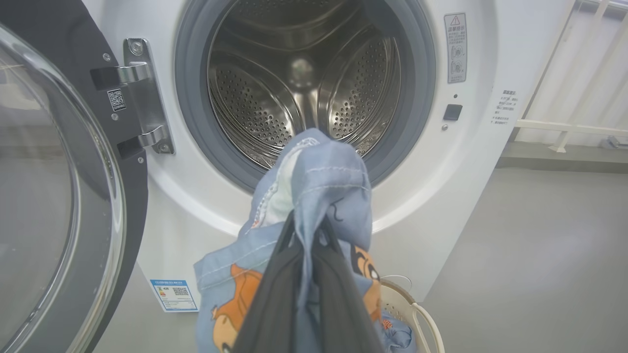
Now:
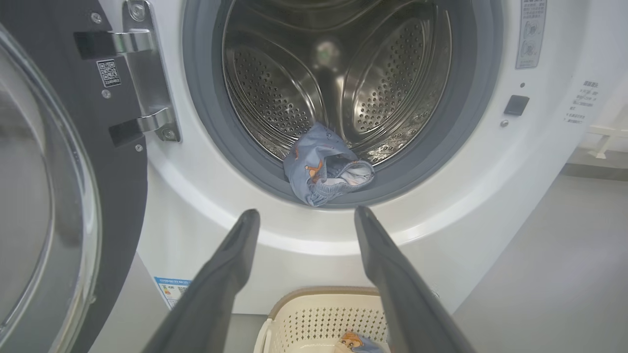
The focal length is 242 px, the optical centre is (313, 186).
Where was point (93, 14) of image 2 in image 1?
[104, 54]
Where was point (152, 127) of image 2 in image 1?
[150, 142]
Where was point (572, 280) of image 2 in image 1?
[534, 262]
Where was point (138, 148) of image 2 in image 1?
[140, 160]
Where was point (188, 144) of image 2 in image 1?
[180, 155]
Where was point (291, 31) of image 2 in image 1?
[268, 51]
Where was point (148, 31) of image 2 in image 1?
[146, 63]
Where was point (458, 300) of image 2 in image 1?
[426, 286]
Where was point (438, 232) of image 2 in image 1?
[401, 221]
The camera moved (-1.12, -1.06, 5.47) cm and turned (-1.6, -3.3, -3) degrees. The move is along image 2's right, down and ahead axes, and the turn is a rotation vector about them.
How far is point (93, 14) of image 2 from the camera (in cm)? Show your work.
Same point in image 1: (104, 54)
Lens distortion: too large to triangulate
Depth ≈ 17.8 cm
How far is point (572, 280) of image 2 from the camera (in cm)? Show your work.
Same point in image 1: (534, 262)
Lens distortion: too large to triangulate
Depth ≈ 63.8 cm
